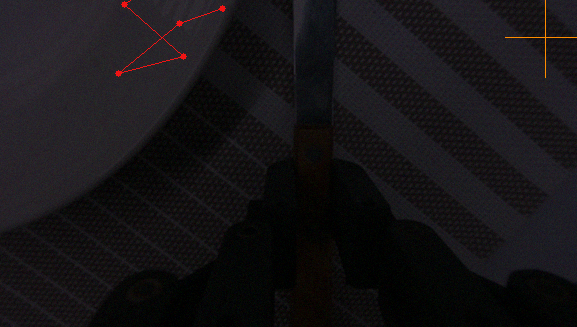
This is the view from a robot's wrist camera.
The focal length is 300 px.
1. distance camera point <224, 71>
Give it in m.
I'd estimate 0.103 m.
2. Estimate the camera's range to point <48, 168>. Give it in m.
0.080 m.
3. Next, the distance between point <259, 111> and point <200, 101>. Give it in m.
It comes to 0.021 m.
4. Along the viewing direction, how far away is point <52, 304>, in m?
Somewhere near 0.116 m.
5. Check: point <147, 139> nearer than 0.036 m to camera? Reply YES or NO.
NO
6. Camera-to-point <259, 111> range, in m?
About 0.105 m.
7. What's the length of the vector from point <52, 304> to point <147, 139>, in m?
Just about 0.093 m.
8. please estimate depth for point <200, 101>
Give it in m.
Depth: 0.104 m.
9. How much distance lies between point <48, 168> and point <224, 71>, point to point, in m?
The distance is about 0.060 m.
